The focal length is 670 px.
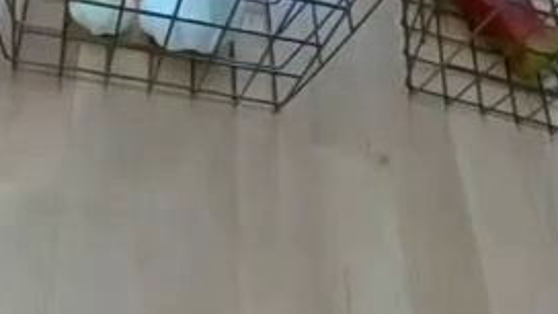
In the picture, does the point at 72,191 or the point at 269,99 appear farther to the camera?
the point at 269,99

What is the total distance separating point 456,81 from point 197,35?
0.600 ft

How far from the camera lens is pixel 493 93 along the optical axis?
18.55 inches

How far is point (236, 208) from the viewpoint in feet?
1.138

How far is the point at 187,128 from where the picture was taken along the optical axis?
36.6 centimetres

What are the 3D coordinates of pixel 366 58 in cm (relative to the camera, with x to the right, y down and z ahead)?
(5.3, -6.1, 45.0)

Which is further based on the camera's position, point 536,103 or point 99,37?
point 536,103

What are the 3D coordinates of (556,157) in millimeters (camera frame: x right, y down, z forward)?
(173, 2, 458)

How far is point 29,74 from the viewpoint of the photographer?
349 millimetres

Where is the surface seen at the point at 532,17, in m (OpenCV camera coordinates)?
(0.161, -0.088, 0.480)

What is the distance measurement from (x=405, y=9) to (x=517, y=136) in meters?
0.113

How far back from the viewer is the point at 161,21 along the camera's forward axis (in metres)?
0.372

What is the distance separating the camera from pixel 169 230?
1.064 ft

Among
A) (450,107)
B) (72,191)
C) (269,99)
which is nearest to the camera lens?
(72,191)

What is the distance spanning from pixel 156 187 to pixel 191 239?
0.109 ft

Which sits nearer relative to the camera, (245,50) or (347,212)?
(347,212)

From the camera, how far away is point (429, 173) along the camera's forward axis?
16.14 inches

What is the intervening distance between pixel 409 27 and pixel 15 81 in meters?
0.264

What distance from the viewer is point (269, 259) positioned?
1.101ft

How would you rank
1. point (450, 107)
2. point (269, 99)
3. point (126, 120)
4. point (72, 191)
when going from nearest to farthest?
point (72, 191), point (126, 120), point (269, 99), point (450, 107)

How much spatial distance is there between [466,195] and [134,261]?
20.4 cm

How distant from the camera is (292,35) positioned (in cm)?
43.8

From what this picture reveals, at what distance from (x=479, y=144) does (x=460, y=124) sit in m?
0.017
